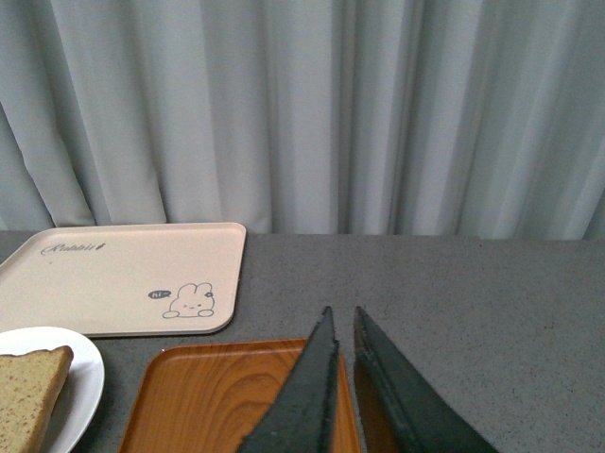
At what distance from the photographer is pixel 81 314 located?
0.512m

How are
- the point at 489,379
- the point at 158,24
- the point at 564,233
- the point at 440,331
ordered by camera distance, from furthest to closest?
1. the point at 564,233
2. the point at 158,24
3. the point at 440,331
4. the point at 489,379

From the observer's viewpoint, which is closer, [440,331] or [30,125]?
[440,331]

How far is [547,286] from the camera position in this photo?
56.1cm

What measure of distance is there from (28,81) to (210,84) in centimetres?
26.3

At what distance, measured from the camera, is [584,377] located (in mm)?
419

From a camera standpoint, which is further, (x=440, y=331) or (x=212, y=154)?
(x=212, y=154)

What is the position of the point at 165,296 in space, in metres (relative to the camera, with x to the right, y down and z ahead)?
(-0.197, 0.095, 0.541)

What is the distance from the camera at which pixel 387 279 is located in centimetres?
57.8

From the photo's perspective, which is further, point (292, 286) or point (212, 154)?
point (212, 154)

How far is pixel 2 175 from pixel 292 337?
1.873ft

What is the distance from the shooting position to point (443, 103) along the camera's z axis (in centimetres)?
59.1

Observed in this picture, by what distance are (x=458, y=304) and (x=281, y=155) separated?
0.361 m

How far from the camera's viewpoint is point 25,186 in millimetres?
644

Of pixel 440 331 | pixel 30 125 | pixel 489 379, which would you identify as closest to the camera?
pixel 489 379

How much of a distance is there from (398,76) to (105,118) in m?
0.447

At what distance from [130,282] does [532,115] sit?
66.7cm

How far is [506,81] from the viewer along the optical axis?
0.583m

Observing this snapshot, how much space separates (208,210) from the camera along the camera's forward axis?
684mm

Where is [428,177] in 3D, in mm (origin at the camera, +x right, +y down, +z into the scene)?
(219, -93, 655)

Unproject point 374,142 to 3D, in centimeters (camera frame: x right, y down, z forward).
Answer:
(11.9, -14.8, 62.3)

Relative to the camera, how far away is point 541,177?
2.138ft

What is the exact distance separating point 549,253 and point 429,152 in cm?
27.1
